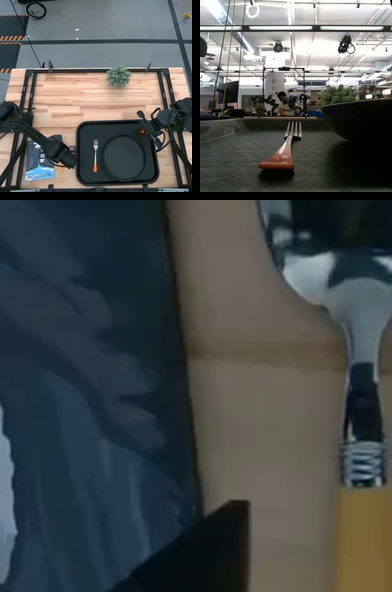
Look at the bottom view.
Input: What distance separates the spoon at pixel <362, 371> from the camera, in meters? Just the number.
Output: 0.127
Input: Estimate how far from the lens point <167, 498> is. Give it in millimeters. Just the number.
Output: 150
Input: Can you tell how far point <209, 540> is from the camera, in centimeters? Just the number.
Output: 8.4
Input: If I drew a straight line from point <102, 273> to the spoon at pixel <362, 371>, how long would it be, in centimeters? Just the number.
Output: 6.2
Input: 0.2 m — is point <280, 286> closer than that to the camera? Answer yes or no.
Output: Yes
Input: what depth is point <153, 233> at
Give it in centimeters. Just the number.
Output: 13.4
